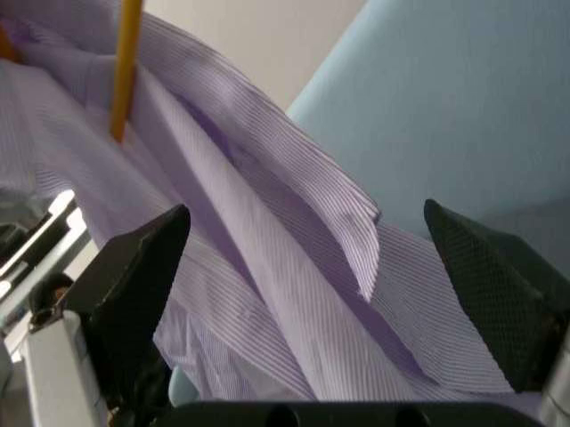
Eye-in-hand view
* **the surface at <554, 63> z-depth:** 0.394 m
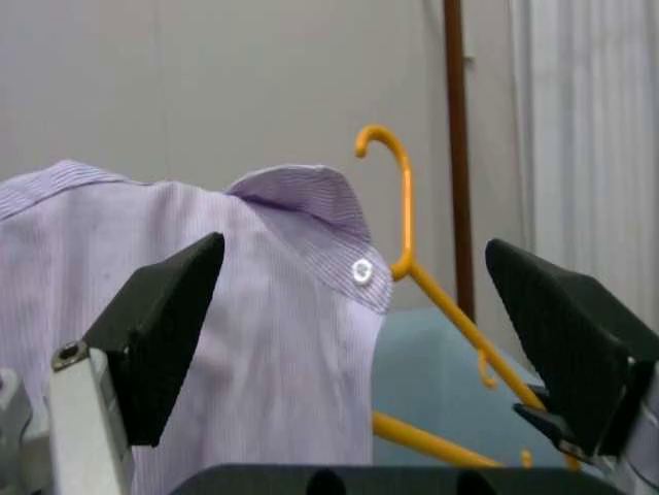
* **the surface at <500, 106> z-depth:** 1.093 m
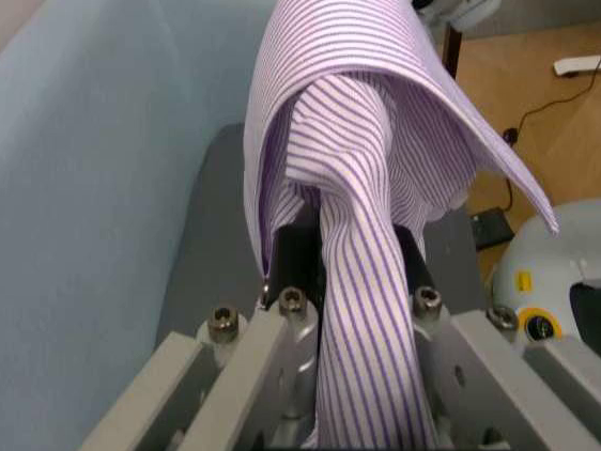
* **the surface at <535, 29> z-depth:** 1.478 m
